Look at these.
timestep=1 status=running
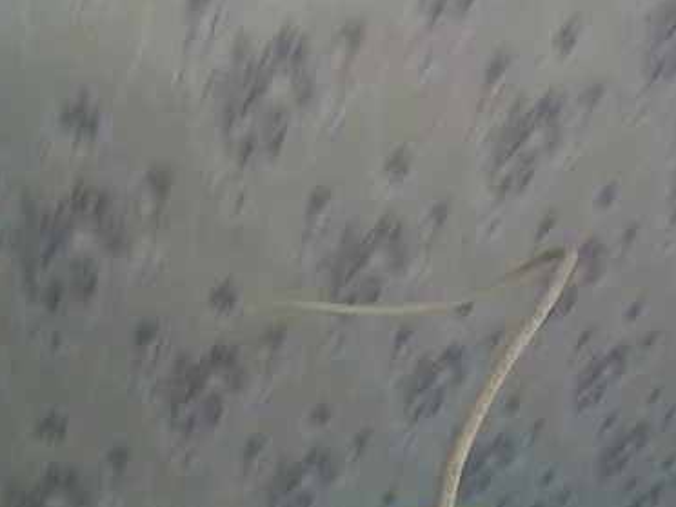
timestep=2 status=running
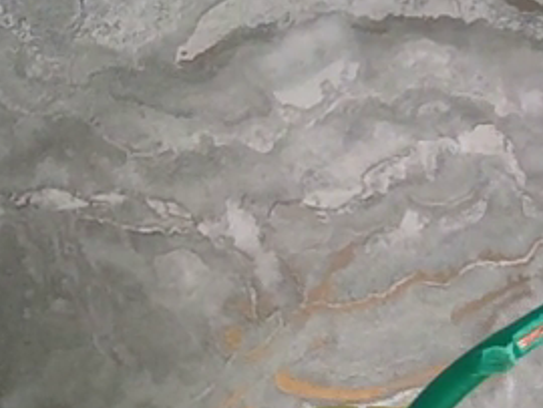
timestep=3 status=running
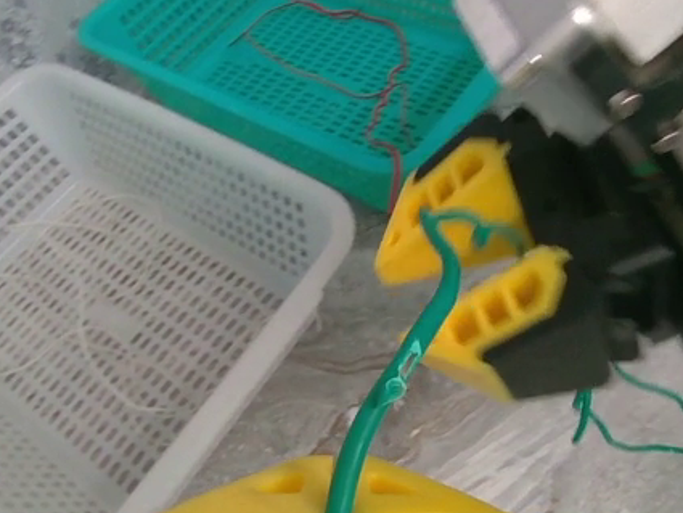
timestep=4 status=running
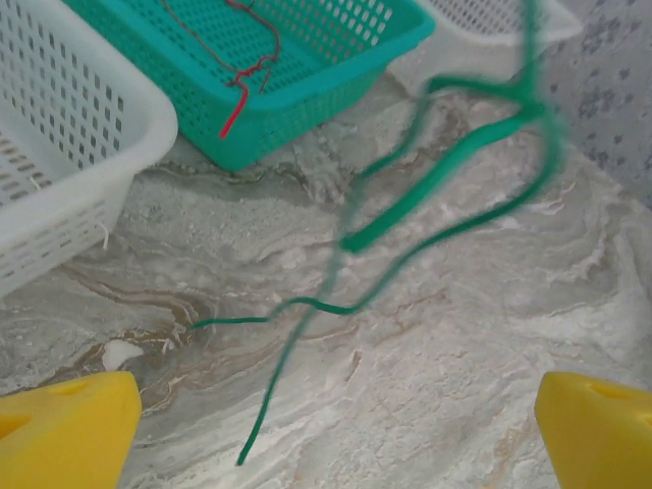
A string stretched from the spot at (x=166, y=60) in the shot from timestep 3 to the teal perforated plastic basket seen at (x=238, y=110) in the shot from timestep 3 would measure 0.20 meters.
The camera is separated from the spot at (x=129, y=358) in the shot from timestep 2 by 0.13 meters.
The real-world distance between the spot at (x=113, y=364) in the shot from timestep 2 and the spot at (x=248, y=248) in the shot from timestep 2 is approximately 0.03 meters.
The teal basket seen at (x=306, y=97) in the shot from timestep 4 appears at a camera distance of 0.26 meters.
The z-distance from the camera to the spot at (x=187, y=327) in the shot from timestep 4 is 0.26 meters.
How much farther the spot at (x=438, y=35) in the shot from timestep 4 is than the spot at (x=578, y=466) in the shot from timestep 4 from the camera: 0.30 meters.
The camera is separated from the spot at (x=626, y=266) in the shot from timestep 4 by 0.43 meters.
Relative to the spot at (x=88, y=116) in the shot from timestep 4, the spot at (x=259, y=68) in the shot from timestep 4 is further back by 0.17 meters.
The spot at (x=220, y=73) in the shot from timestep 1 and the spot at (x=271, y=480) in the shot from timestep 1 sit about 0.20 meters from each other.
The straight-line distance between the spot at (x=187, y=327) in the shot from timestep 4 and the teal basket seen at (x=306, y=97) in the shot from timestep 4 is 0.17 meters.
